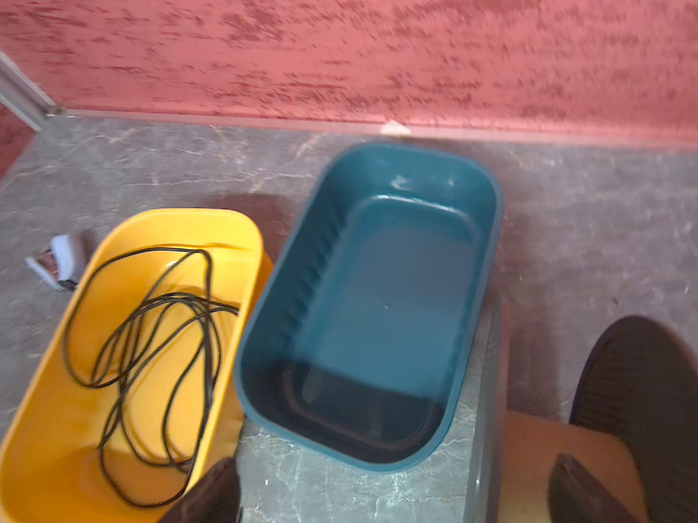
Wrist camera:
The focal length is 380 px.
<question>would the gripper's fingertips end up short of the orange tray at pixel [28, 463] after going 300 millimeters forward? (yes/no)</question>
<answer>no</answer>
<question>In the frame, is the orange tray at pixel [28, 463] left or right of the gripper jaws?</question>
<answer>left</answer>
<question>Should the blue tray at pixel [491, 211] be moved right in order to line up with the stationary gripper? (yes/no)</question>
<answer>no</answer>
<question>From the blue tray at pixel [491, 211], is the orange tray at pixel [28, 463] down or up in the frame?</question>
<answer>down</answer>
